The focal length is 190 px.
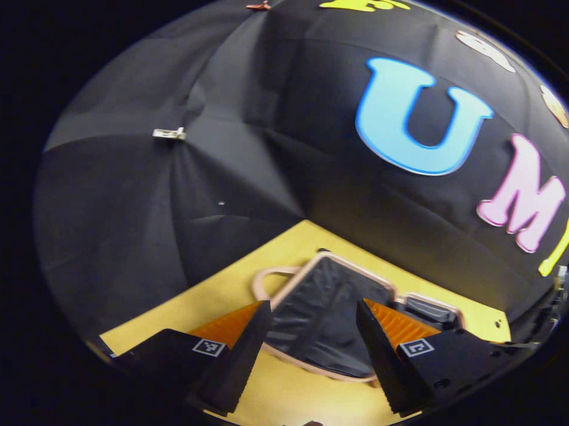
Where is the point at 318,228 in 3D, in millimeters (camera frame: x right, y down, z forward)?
(123, 63, 690)

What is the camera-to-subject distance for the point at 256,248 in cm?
72.0

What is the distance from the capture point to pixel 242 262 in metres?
0.435

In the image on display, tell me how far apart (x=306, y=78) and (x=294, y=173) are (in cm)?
34.0

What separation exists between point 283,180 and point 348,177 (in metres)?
0.228

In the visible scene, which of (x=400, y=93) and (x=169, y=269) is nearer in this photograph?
(x=400, y=93)

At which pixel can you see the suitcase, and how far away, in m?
[326,284], 0.394 m

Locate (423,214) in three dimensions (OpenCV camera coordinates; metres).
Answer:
(0.364, 0.002, 0.411)

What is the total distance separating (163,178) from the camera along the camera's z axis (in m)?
0.476

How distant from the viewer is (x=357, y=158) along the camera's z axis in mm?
450

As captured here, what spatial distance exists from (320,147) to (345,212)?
23.7 centimetres

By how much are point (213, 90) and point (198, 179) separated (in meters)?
0.320

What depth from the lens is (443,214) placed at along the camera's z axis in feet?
1.225

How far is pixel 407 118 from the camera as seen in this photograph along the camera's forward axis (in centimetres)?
32.3

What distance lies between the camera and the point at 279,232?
74.3 cm

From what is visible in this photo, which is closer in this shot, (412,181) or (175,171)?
(412,181)

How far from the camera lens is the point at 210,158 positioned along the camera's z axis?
543 millimetres

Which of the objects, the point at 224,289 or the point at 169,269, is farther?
the point at 169,269
